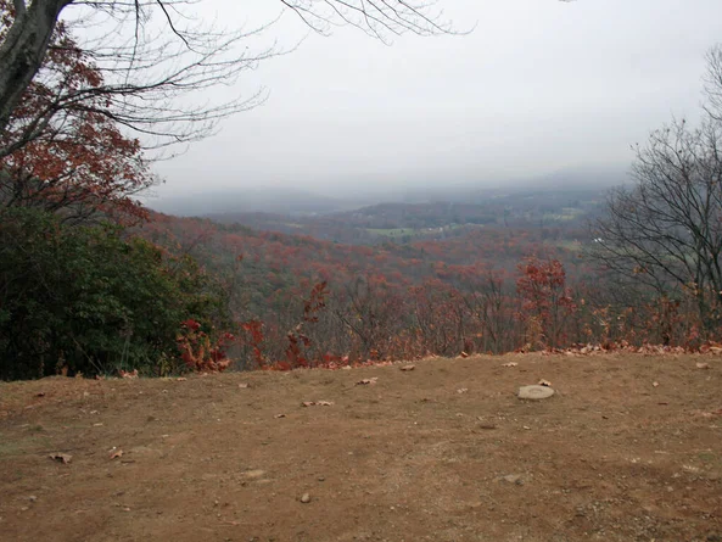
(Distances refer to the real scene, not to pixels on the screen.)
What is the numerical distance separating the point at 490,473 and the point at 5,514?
9.09ft

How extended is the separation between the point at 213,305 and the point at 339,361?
423cm

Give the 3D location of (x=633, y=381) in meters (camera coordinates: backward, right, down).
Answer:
(-5.13, 2.56, 1.04)

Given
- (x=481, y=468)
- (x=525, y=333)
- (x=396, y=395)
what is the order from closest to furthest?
(x=481, y=468) → (x=396, y=395) → (x=525, y=333)

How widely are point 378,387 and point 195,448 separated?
195 cm

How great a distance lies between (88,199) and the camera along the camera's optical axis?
38.8ft

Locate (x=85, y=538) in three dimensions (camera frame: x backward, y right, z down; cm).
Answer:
(-279, -140, 136)

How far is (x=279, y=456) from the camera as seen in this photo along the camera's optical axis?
3754mm

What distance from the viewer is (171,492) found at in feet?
10.8

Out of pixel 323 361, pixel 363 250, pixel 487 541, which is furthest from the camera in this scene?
pixel 363 250

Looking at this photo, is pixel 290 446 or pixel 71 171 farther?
pixel 71 171

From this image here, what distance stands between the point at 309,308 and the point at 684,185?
13.3 metres

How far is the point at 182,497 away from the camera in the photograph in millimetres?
3209

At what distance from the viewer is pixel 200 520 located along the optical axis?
9.62 ft

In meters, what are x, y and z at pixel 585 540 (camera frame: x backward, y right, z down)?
(-2.57, 1.05, 1.26)

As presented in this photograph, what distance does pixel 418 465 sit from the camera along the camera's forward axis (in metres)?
3.45

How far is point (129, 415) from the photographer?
4835mm

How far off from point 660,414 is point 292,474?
9.48ft

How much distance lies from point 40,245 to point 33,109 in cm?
263

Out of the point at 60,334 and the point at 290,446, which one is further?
the point at 60,334

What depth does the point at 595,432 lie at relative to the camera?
3903mm

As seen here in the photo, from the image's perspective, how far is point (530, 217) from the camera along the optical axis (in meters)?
78.8

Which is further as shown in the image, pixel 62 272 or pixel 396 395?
pixel 62 272
